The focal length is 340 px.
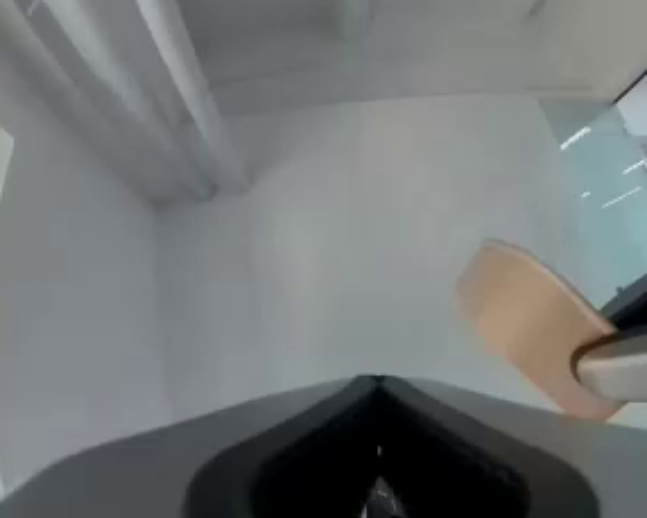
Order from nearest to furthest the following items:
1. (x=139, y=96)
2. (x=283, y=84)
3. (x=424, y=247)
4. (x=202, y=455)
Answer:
(x=202, y=455) < (x=139, y=96) < (x=424, y=247) < (x=283, y=84)

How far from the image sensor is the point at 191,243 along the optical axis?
1.631m

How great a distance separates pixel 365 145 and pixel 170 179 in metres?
1.001

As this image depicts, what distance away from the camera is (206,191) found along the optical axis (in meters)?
1.665

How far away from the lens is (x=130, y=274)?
138.1 cm

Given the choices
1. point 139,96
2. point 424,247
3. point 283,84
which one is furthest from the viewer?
point 283,84

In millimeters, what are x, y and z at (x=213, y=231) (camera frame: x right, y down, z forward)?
(-530, -123, 1636)

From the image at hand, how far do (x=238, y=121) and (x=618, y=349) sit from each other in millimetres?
1892

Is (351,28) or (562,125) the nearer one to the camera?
(562,125)

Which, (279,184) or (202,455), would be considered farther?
(279,184)

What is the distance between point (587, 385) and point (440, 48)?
2.336 meters

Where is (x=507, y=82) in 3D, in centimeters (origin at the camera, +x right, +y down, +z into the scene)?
(114.6, -110.5, 176.1)

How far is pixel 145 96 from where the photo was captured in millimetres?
1042

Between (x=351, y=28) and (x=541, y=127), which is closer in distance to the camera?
(x=541, y=127)

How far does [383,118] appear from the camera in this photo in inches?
66.90

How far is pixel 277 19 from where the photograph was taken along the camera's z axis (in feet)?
6.378

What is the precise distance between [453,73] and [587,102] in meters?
0.958

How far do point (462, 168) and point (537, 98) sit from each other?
31.12 inches

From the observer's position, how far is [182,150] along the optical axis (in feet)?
4.460

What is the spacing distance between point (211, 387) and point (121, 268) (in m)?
0.647

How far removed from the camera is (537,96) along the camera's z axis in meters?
1.702

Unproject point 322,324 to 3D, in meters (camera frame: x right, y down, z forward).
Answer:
(-0.008, 0.296, 1.545)

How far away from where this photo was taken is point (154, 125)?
3.759ft
